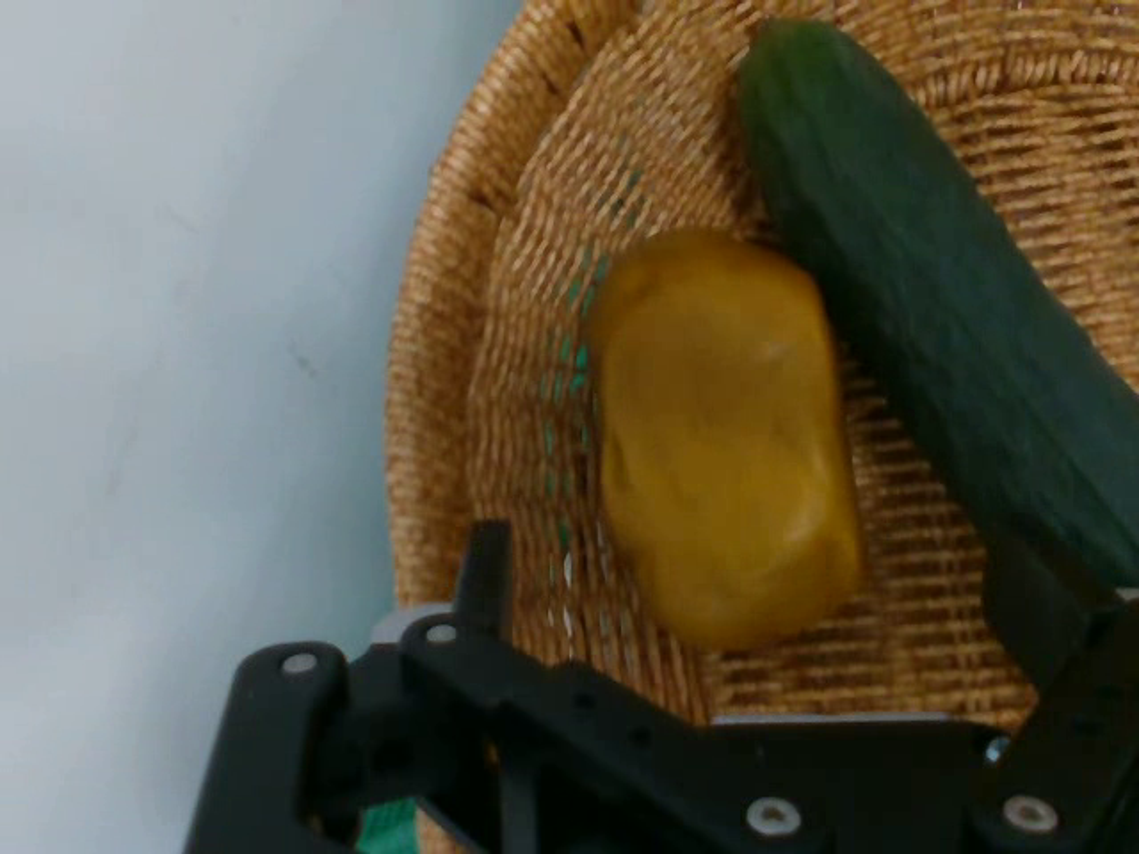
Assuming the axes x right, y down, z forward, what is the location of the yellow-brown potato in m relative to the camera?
(0.031, 0.003, 0.210)
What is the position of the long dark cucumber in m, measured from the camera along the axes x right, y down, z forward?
(0.072, -0.027, 0.209)
